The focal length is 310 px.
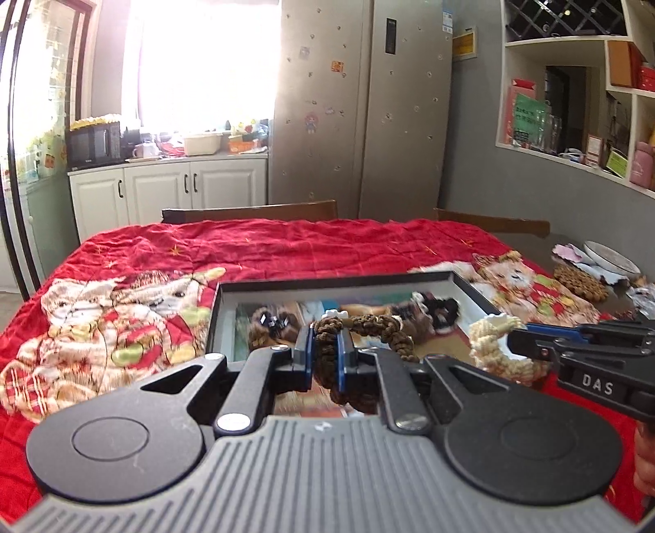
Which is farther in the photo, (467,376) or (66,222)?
(66,222)

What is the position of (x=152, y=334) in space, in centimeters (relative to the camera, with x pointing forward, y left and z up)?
(29.8, 19.4, -8.3)

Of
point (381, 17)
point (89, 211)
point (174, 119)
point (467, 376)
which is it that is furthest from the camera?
point (174, 119)

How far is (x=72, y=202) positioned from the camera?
1.577 m

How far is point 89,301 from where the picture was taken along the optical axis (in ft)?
1.102

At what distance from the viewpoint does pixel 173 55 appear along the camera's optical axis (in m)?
1.645

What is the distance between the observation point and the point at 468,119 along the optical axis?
4.485ft

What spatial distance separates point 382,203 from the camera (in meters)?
1.554

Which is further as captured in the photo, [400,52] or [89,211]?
[89,211]

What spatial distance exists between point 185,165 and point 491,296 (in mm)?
1714

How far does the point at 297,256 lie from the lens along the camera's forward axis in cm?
51.1

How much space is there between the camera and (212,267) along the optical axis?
0.460 metres

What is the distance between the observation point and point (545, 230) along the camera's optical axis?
0.849m

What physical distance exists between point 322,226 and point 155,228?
0.351 m

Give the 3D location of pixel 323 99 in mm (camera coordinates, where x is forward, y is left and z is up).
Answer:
(1279, 7, 751)

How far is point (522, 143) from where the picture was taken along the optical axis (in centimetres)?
105.1

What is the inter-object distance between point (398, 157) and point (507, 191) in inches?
22.85

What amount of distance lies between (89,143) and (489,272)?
2.150 meters

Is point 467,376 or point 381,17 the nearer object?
point 467,376

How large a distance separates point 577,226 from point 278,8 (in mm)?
1564

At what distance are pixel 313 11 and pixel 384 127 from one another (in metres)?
0.689

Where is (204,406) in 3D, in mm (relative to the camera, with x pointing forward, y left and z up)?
(72, 33, -39)

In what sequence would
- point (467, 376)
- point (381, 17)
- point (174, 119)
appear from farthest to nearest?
1. point (174, 119)
2. point (381, 17)
3. point (467, 376)
